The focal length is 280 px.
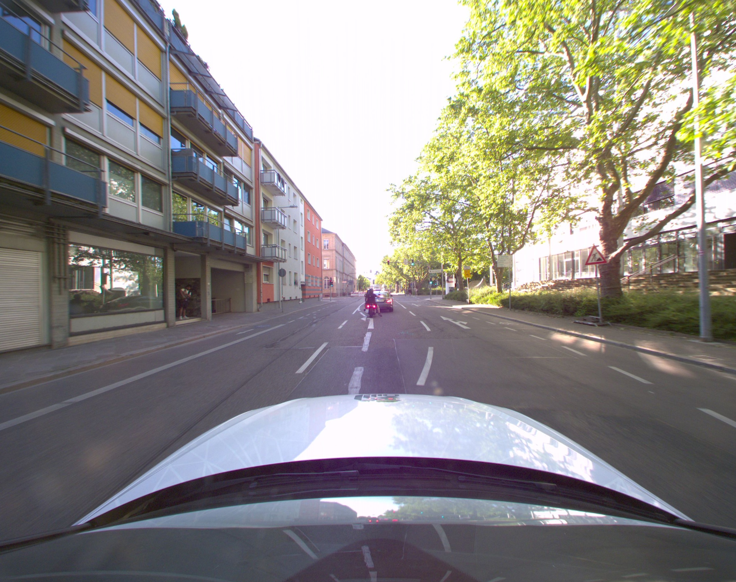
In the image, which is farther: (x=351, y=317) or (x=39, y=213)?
(x=351, y=317)

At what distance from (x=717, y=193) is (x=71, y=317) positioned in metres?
32.5

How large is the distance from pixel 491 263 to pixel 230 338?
1982cm

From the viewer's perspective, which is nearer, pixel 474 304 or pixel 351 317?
pixel 351 317

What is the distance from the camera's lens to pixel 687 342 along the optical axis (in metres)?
7.13

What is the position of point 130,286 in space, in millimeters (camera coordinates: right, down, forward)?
(-8786, -123, 9981)

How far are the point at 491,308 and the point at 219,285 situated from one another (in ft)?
63.9

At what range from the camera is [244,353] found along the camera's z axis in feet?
23.4

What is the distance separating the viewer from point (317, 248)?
39.7 metres

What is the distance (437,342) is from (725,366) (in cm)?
549

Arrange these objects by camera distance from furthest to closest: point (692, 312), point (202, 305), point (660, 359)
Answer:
point (202, 305)
point (692, 312)
point (660, 359)

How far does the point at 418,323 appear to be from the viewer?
40.5 ft

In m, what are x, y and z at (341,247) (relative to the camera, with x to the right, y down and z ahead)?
(-8.10, -10.50, 70.56)

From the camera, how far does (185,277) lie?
14.1 m

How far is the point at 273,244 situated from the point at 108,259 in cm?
1214

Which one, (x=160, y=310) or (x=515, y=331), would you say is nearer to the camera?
(x=515, y=331)

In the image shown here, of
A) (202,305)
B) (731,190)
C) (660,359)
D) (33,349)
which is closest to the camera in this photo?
(660,359)

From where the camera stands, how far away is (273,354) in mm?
6915

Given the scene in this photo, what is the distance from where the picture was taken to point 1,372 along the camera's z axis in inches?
216

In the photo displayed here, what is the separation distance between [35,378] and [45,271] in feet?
12.5

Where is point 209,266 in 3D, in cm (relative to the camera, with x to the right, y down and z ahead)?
(-858, -118, 1443)

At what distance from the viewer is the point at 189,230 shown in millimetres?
11711

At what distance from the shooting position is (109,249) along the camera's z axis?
9.19 metres
